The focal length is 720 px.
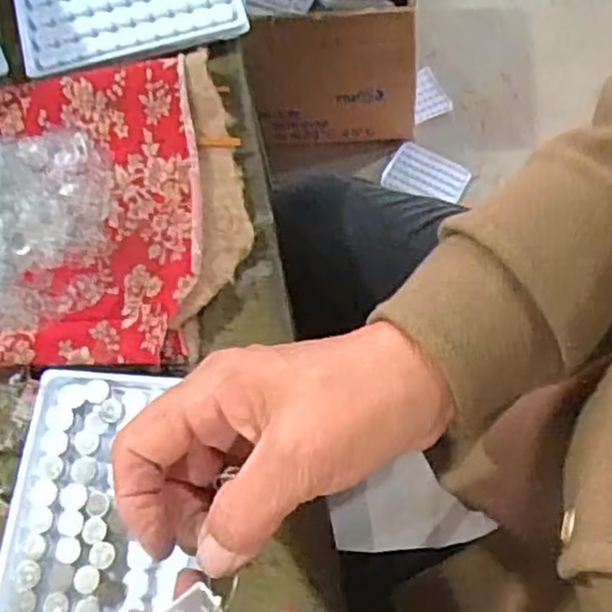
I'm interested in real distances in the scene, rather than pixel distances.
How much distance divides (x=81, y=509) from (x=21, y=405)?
6.2 cm

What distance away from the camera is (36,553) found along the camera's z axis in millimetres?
326

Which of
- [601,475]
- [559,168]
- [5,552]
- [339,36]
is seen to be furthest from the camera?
[339,36]

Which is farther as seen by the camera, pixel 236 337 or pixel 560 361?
pixel 236 337

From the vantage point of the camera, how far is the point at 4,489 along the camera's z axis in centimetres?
34.9

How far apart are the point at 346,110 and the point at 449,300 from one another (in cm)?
90.6

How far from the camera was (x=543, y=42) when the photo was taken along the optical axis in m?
1.314

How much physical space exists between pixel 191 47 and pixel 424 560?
40.5cm

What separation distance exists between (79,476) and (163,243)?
0.398ft

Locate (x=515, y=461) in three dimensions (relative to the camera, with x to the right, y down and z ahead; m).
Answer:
(0.108, 0.080, 0.366)

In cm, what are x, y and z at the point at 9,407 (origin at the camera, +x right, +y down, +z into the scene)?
(-14.5, 5.0, 35.9)

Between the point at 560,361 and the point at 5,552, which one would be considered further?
the point at 5,552

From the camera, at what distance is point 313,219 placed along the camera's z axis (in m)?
0.452

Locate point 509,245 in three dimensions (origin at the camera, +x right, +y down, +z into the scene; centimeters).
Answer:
(7.5, -2.2, 25.9)

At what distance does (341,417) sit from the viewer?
9.31 inches

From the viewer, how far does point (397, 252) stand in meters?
0.451

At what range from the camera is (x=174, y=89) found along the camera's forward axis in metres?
0.392

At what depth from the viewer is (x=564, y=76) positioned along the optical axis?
1339 mm

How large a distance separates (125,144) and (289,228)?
108 millimetres

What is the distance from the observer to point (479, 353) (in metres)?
0.251

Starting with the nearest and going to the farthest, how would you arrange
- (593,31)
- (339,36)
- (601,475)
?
(601,475), (339,36), (593,31)

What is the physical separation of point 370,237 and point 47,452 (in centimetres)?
22.7
